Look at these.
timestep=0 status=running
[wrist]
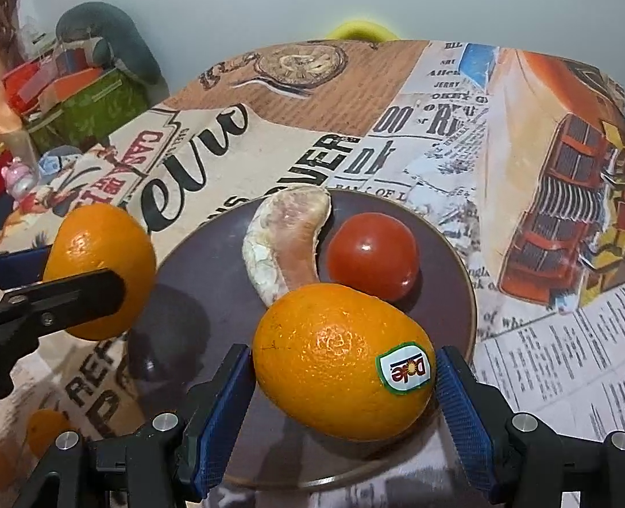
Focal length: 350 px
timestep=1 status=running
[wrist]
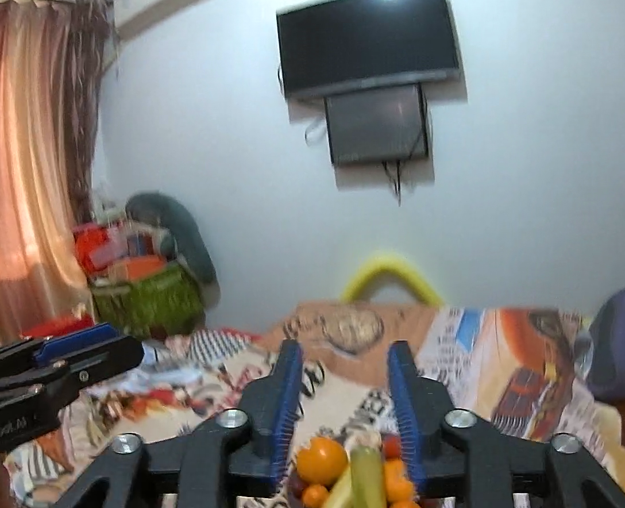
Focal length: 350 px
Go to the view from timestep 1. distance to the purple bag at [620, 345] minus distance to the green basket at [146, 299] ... -55 cm
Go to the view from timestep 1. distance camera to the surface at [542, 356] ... 53 cm
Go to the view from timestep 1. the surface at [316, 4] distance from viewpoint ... 126 cm
